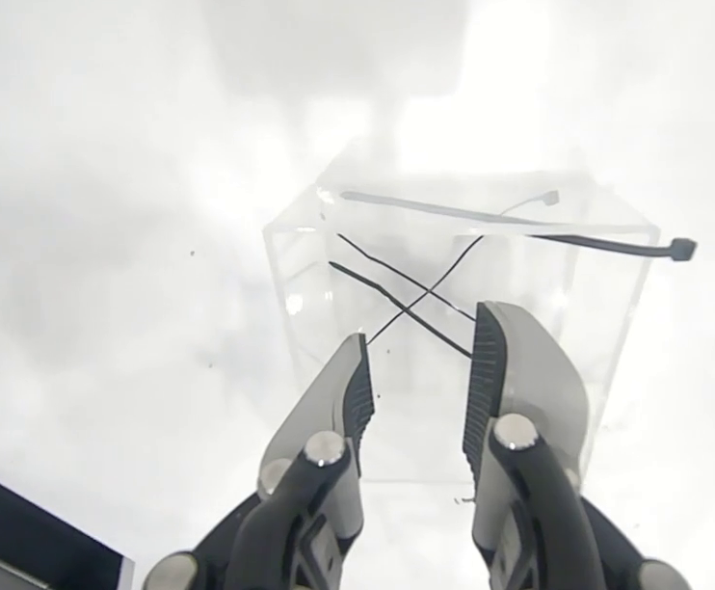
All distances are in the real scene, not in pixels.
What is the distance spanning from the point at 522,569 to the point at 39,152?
178 mm

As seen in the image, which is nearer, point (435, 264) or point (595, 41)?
point (595, 41)

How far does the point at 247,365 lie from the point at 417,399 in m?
0.072

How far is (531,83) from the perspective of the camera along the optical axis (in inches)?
4.72

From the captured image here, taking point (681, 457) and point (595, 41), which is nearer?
point (595, 41)

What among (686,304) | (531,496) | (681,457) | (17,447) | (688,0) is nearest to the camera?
(531,496)

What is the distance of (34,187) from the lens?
162 mm

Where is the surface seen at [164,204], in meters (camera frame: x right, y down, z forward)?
(-0.062, -0.029, 0.157)

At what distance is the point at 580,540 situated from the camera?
61 millimetres

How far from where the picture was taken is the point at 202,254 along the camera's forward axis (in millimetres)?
163

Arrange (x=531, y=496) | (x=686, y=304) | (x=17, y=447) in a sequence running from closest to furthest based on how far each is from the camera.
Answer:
1. (x=531, y=496)
2. (x=686, y=304)
3. (x=17, y=447)

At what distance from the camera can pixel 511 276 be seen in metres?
0.146

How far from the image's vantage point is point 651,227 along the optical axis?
0.425 ft

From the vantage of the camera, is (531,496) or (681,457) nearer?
(531,496)

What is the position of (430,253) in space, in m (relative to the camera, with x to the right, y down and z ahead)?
(0.026, -0.013, 0.147)

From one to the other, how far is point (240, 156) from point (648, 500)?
23.1cm

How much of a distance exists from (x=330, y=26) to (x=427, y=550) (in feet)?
0.806

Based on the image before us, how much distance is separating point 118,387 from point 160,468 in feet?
0.172

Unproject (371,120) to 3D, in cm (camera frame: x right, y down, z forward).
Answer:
(0.6, -5.0, 13.2)

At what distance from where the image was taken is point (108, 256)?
6.70 inches

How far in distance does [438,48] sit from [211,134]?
72 millimetres

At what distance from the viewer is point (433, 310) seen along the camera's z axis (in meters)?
0.157

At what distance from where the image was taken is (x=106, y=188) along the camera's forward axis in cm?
15.7
